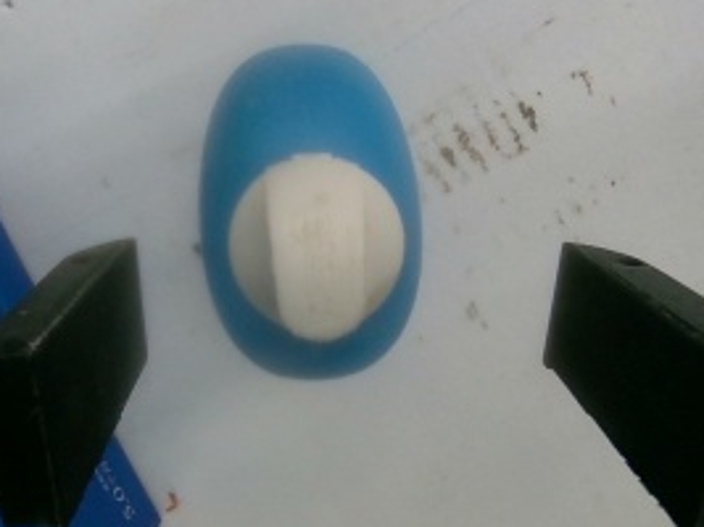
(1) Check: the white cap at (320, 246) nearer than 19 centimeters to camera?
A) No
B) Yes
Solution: B
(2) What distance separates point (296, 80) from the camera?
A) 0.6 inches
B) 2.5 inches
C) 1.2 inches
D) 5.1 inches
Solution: D
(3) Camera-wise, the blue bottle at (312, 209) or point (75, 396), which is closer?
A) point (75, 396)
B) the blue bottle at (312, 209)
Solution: A
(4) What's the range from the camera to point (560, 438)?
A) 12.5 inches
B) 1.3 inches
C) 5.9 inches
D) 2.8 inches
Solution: A
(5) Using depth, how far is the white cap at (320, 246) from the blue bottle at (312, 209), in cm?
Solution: 0.7 centimeters.
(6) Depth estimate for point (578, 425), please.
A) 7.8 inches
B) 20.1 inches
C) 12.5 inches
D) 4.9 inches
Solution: C
